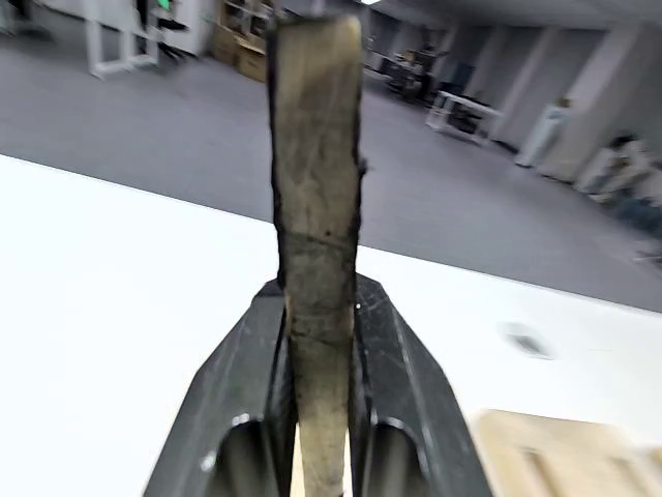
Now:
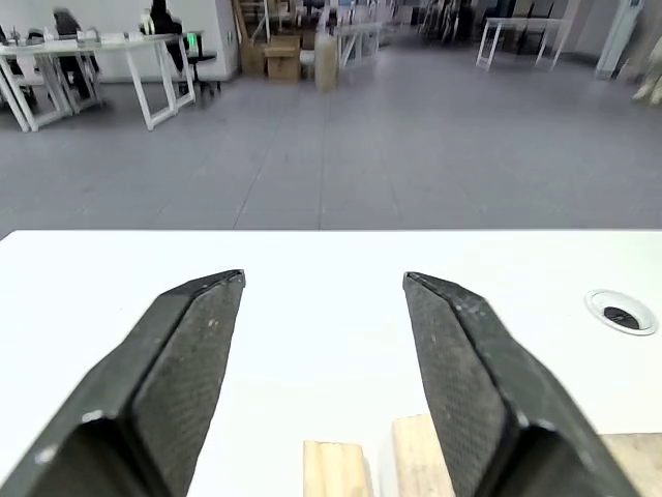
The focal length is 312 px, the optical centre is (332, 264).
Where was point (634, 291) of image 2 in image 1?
[535, 329]
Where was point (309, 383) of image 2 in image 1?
hidden
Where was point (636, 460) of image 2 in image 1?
[540, 431]
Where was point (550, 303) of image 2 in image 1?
[483, 326]
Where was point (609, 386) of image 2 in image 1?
[518, 388]
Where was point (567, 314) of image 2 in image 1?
[493, 335]
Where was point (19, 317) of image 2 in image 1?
[5, 237]
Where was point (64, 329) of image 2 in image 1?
[63, 261]
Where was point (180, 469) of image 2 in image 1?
on the gripper
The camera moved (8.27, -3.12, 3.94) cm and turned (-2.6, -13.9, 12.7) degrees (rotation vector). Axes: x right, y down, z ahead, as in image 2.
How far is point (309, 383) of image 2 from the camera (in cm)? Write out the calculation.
In image 1: hidden, so can't triangulate
Depth ≈ 24.2 cm
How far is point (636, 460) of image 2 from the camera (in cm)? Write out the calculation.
In image 1: (540, 431)
Lens distortion: too large to triangulate
Depth ≈ 17.4 cm
